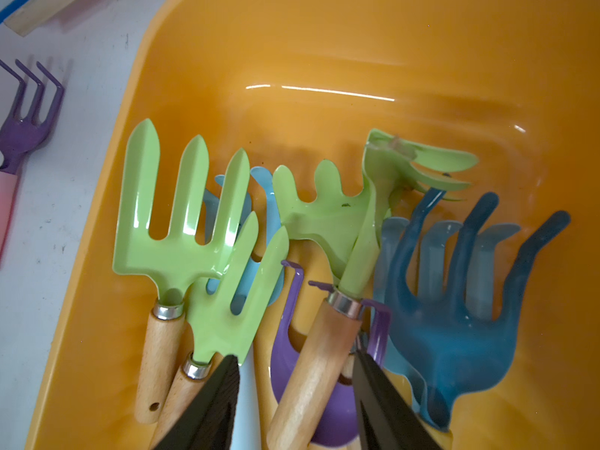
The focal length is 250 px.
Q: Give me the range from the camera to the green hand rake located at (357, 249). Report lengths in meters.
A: 0.135 m
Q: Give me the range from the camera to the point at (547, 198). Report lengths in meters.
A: 0.129 m
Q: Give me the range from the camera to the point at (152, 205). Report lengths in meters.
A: 0.162 m
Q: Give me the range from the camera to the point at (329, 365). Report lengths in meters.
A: 0.128 m
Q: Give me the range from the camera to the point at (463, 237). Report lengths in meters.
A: 0.144 m
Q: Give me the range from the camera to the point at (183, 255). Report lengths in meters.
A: 0.173 m
